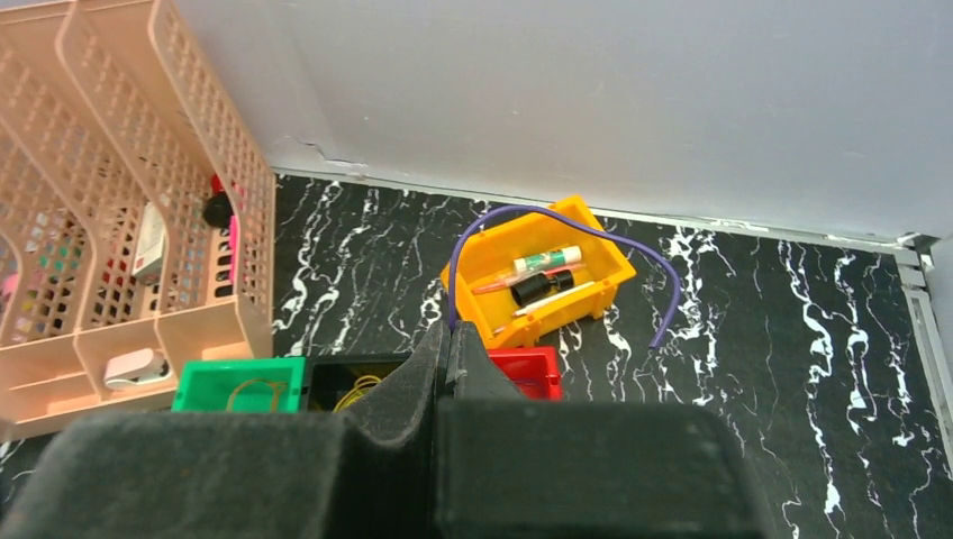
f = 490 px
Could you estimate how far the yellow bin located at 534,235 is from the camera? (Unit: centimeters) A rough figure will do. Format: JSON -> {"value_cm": 57}
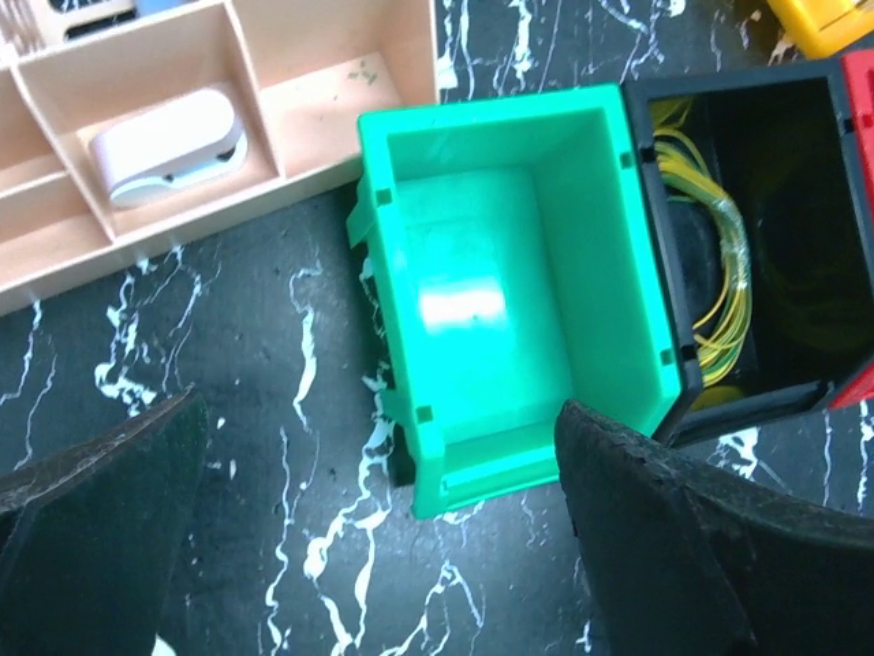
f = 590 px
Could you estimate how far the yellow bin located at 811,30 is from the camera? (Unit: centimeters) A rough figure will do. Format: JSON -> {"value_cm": 34}
